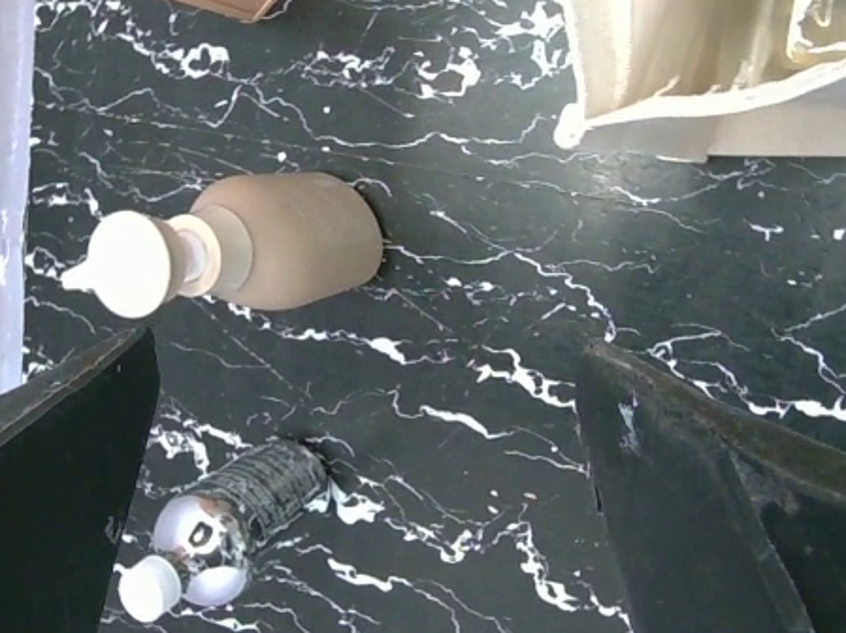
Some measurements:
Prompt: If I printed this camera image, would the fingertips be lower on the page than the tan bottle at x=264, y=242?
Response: yes

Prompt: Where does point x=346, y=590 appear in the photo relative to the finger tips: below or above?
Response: below

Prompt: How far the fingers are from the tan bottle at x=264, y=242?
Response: approximately 9.6 inches

